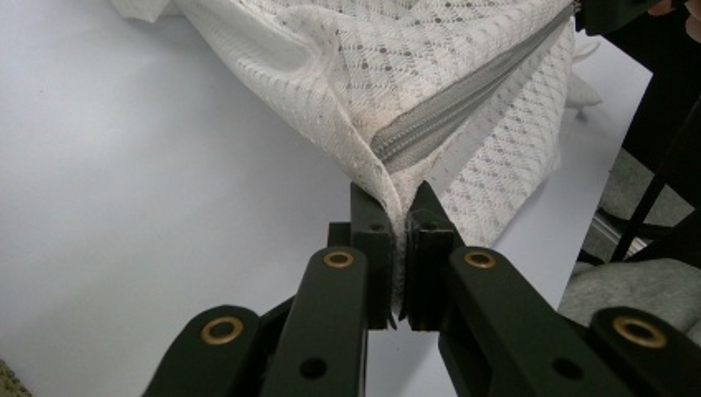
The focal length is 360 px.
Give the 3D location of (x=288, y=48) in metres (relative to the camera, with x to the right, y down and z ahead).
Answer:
(-0.028, -0.067, 0.159)

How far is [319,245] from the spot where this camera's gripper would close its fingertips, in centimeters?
9.5

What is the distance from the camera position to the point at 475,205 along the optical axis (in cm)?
16.8

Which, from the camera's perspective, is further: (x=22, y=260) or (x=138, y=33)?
(x=138, y=33)

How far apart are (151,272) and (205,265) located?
0.079 ft

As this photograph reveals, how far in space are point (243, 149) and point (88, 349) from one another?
122 millimetres

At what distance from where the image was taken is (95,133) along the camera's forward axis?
192mm

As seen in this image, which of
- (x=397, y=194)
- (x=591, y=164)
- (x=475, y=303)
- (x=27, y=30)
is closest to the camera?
(x=475, y=303)

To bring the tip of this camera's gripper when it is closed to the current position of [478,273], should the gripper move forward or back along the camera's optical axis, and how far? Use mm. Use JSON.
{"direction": "back", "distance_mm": 41}

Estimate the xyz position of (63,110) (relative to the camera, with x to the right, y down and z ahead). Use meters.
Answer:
(-0.156, -0.048, 0.193)

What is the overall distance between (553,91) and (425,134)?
4.33 inches

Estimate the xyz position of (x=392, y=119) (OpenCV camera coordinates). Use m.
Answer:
(0.013, -0.024, 0.108)

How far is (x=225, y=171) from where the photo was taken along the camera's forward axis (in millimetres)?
204

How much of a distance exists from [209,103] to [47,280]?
0.124 meters

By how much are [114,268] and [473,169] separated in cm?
17.3

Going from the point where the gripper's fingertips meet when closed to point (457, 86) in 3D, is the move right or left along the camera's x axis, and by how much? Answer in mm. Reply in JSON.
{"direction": "right", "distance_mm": 28}

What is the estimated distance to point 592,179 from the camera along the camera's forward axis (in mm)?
292

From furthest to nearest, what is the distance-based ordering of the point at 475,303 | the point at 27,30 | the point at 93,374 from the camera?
the point at 27,30, the point at 93,374, the point at 475,303

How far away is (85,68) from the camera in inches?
8.19

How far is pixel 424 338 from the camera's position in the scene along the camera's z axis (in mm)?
192

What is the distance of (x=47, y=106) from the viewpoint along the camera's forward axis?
0.191 m

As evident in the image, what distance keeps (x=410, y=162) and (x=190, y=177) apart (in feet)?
0.434

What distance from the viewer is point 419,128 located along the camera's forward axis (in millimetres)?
118

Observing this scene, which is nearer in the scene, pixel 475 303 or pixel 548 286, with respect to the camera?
pixel 475 303

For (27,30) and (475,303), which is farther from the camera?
(27,30)

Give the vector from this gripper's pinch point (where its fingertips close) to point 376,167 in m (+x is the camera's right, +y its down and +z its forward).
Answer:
(-0.003, -0.010, -0.015)

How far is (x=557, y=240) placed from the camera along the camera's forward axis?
251mm
